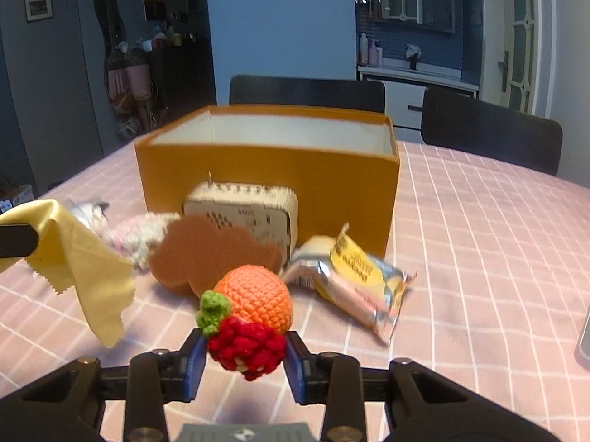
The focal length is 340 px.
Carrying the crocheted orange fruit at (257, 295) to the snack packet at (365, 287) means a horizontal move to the right in the frame.
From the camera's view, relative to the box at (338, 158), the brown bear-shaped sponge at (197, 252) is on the left.
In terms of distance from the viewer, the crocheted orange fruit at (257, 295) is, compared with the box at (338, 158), closer.
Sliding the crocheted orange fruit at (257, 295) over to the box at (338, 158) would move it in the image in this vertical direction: up.
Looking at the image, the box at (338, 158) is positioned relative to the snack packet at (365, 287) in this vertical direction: up.
